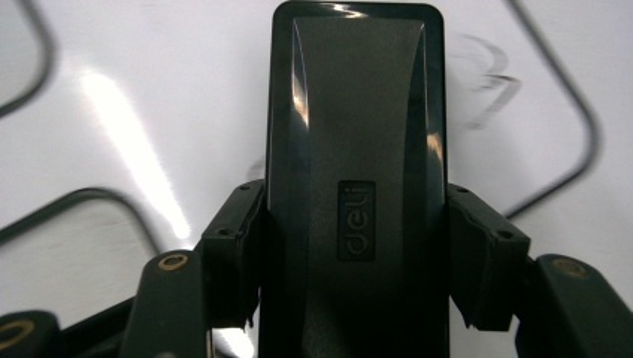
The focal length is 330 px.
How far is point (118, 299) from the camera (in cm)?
11.3
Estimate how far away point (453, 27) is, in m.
0.13
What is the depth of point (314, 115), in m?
0.08
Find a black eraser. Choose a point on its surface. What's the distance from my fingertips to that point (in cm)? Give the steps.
Where the fingertips would meet: pixel (341, 197), depth ≈ 11.2 cm
Black eraser: pixel (356, 185), depth ≈ 7.6 cm
Forward = object depth − fingertip depth = 7.6 − 11.2 = -3.6 cm
Right of the fingertips ≈ 0.1 cm
Down from the fingertips ≈ -0.5 cm
Straight-line distance = √(forward² + right² + down²) = √((-3.6)² + 0.1² + (-0.5)²) = 3.6 cm
